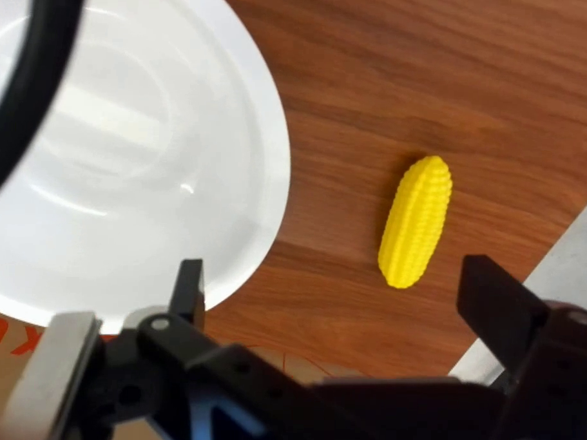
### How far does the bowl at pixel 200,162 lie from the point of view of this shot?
about 262 millimetres

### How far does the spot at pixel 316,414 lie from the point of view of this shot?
about 79 millimetres

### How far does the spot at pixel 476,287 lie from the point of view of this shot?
about 157 millimetres

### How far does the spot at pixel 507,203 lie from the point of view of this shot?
about 299 millimetres

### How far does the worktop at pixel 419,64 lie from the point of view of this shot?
about 252 millimetres

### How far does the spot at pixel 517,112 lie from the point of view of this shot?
about 268 millimetres

